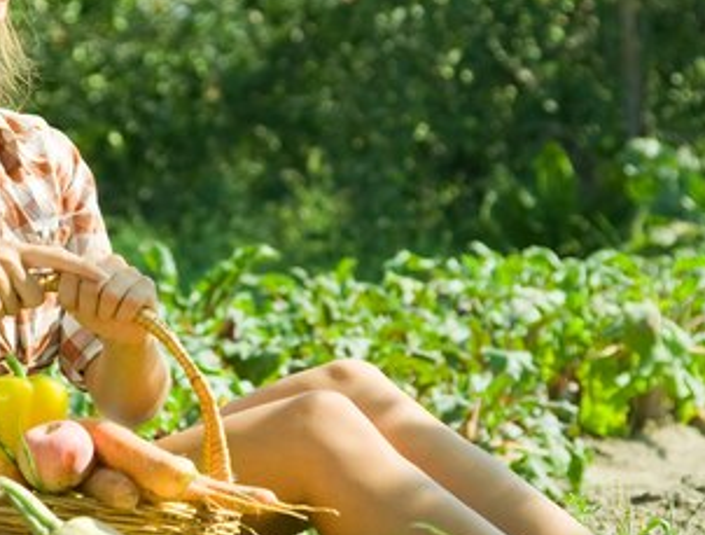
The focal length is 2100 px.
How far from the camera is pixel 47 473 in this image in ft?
9.83

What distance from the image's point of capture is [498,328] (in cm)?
583

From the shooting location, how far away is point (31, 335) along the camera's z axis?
3611 mm

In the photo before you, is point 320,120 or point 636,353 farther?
point 320,120

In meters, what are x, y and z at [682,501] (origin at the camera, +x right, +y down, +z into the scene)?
(0.75, 0.53, 4.76)

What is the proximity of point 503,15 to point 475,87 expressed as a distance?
1.26 feet

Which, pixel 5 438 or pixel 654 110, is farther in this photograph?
pixel 654 110

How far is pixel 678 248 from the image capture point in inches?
354

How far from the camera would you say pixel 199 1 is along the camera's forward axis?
10999 millimetres

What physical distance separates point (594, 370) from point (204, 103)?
19.2 feet

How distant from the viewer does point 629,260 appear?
672 cm

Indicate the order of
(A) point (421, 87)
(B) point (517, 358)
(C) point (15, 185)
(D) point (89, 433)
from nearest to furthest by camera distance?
(D) point (89, 433)
(C) point (15, 185)
(B) point (517, 358)
(A) point (421, 87)

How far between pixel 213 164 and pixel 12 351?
25.2 ft

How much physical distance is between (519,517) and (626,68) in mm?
7436

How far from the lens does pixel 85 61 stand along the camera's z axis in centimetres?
1107

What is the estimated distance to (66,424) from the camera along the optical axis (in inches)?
119

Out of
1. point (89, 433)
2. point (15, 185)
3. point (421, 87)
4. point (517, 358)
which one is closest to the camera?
point (89, 433)

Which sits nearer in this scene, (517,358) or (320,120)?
(517,358)

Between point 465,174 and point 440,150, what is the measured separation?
294 millimetres

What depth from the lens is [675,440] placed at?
5912 millimetres

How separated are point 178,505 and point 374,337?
8.95 feet

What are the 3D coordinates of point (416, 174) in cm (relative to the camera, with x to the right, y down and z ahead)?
(32, -47, 1052)

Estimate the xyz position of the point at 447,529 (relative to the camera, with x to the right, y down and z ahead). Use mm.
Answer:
(142, 392, 3152)
